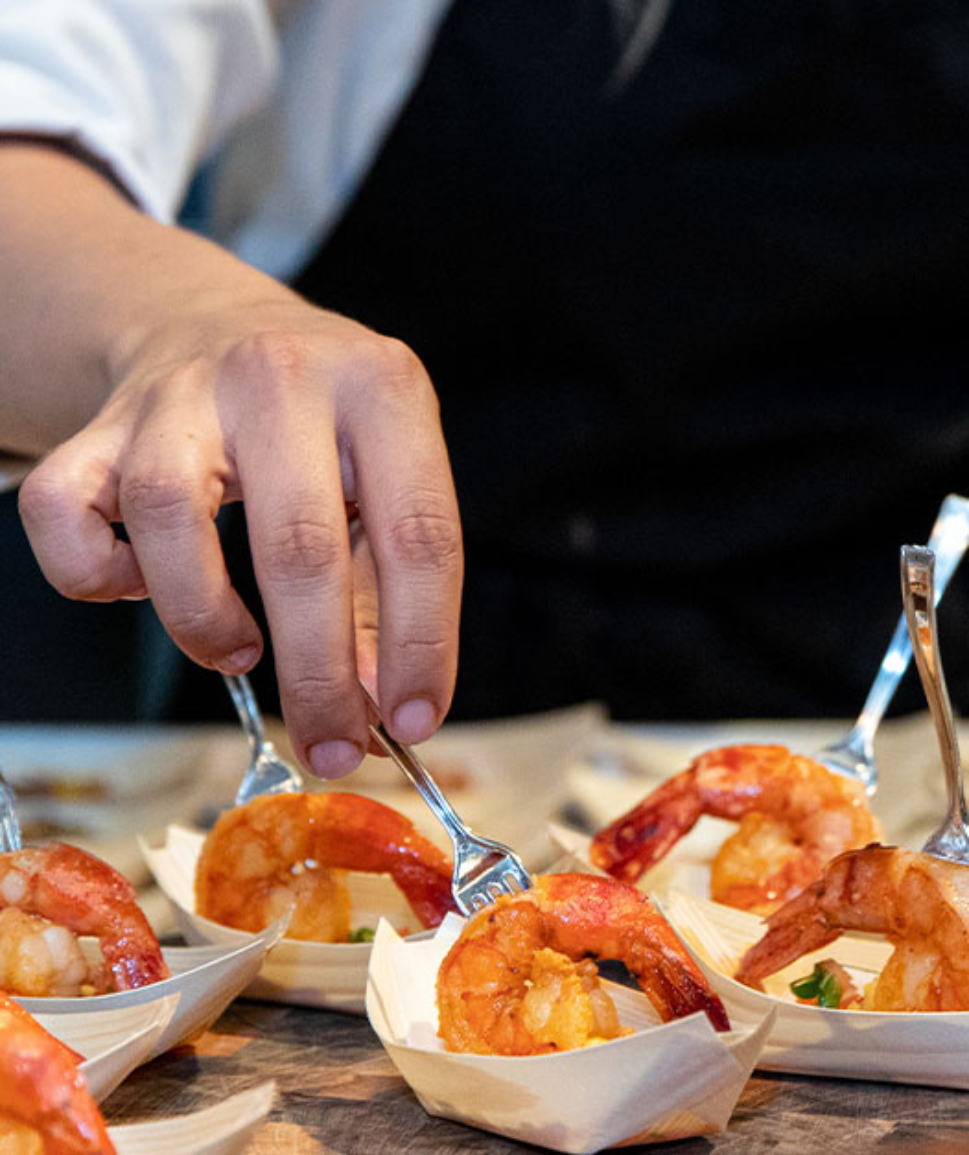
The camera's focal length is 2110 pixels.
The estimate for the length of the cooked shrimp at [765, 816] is 7.3 centimeters.
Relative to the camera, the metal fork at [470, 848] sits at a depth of 49.8 centimeters.
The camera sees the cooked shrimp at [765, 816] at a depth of 56.8 centimeters.
